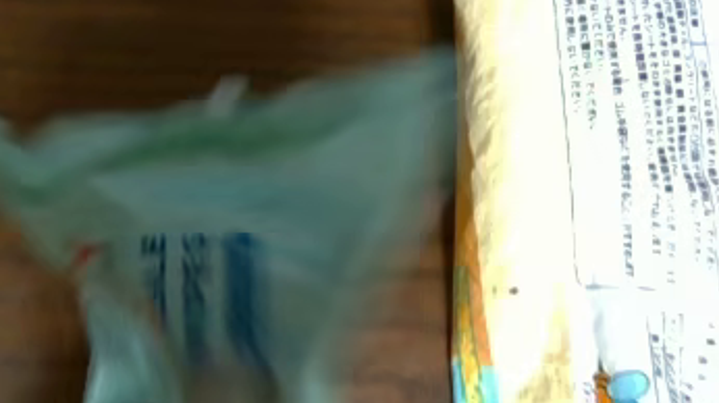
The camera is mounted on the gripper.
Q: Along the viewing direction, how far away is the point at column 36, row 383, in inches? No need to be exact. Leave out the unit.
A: 6
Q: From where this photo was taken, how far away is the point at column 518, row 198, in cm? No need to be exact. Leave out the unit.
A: 16
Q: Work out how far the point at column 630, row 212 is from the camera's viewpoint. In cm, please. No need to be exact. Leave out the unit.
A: 15
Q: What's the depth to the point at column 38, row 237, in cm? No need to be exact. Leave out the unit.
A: 15
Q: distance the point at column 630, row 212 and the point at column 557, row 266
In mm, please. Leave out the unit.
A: 20
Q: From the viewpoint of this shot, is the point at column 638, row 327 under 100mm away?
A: No.
